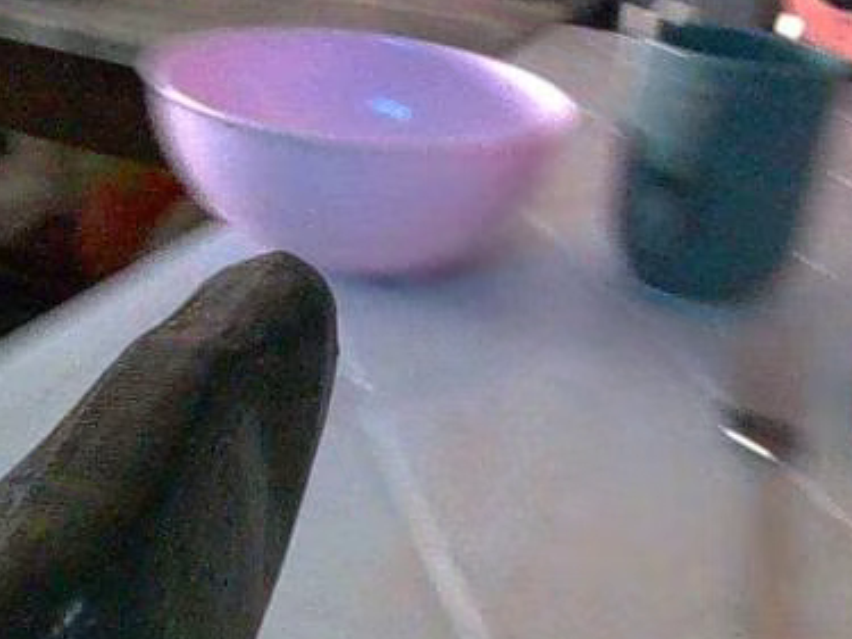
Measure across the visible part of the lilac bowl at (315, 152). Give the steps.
Physical span ≈ 12.5 cm
Endpoints: (164, 152), (555, 152)
Apparent span = 555 - 164 = 391 px
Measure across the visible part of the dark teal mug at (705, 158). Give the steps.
Physical span ≈ 6.6 cm
Endpoints: (625, 132), (804, 191)
Apparent span = sqrt((804 - 625)^2 + (191 - 132)^2) = 188 px
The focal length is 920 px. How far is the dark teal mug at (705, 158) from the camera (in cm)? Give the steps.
Distance from the camera = focal length * physical span / apparent span = 920 * 6.6 / 188 = 32.3 cm
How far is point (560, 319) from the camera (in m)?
0.316
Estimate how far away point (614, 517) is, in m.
0.233
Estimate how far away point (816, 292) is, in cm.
37.2
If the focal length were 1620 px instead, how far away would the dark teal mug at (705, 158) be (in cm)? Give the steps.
Distance from the camera = focal length * physical span / apparent span = 1620 * 6.6 / 188 = 56.9 cm
